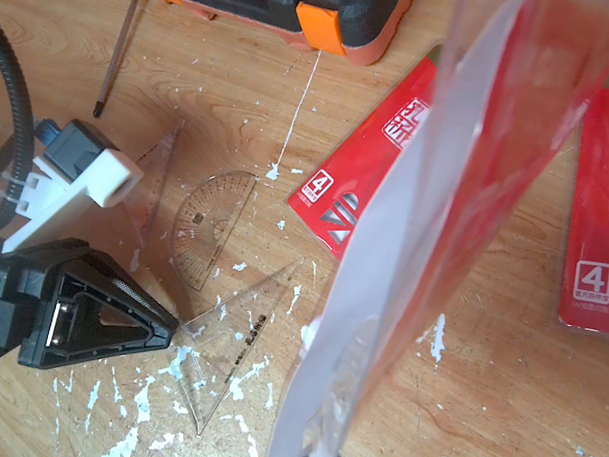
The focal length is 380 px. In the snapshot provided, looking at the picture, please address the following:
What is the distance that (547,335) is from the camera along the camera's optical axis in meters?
0.220

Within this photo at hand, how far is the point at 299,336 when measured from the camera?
269 mm

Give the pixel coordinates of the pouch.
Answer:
(466, 208)

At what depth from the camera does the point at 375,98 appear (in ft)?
1.018

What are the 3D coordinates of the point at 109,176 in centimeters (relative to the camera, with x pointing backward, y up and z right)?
(-24.4, 2.9, -11.9)

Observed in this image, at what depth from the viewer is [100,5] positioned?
0.470 meters

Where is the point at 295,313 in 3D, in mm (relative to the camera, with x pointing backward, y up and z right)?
(-275, -58, -6)

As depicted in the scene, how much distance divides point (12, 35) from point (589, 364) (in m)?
0.675

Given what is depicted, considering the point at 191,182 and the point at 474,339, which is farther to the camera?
the point at 191,182

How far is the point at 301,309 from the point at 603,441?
191 mm

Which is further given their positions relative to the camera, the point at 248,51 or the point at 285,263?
the point at 248,51

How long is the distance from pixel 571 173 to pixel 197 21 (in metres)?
0.362

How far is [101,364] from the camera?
316mm

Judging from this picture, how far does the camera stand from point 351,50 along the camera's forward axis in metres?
0.304

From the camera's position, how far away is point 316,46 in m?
0.324

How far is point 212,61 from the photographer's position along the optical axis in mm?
384

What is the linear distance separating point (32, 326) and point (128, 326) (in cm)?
5.3

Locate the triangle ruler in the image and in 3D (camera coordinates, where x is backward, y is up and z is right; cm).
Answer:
[242, 333], at (-28.5, -7.4, -4.6)

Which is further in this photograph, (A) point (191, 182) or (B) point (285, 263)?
(A) point (191, 182)
